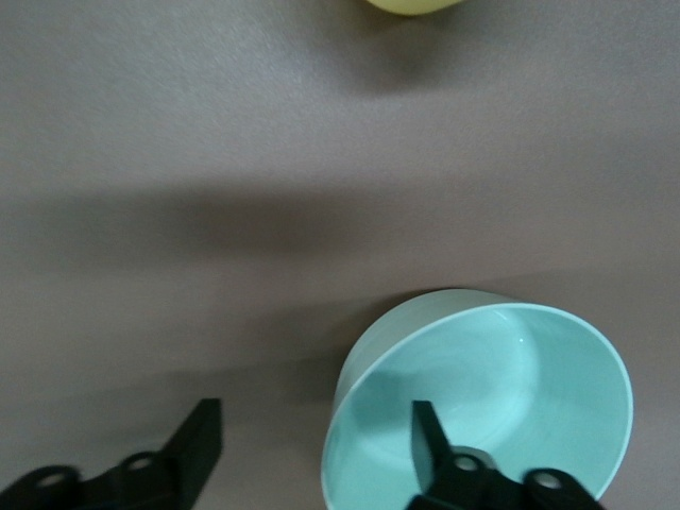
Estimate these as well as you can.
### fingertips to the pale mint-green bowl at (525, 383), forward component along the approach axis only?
0.035 m

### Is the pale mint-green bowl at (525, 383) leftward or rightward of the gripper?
right

